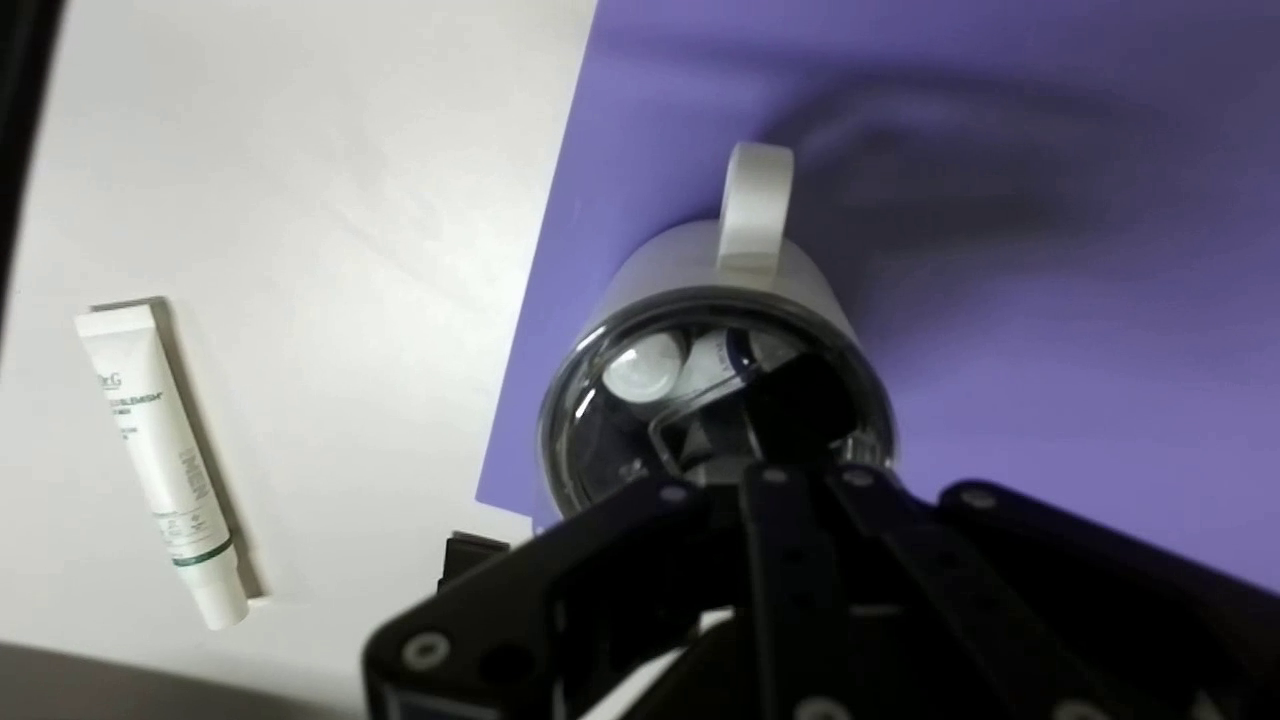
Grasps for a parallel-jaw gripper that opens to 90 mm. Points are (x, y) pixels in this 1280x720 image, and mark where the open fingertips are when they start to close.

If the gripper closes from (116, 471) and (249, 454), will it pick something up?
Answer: Yes

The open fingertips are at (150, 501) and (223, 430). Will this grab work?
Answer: Yes

